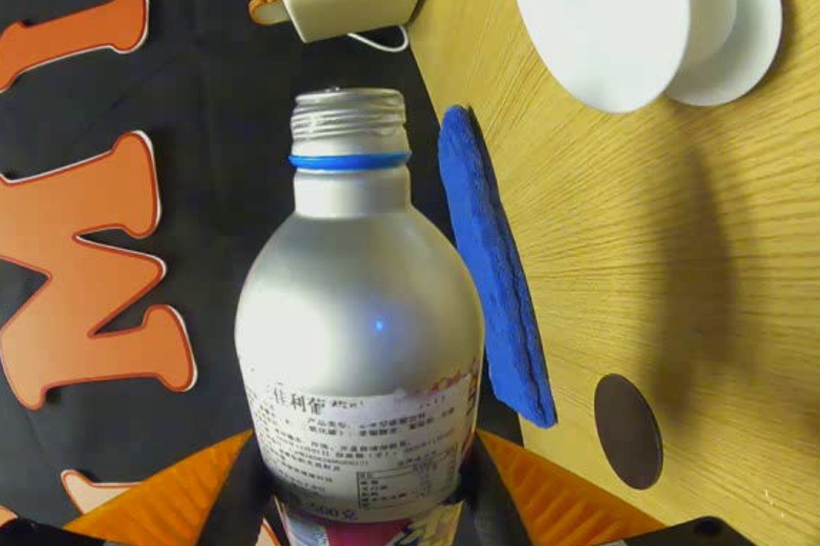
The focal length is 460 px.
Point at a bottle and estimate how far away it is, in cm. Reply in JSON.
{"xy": [362, 323], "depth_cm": 8.2}
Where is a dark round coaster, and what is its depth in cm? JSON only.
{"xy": [622, 409], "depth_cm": 23.9}
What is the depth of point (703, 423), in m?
0.155
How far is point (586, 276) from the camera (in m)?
0.263
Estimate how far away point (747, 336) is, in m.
0.123
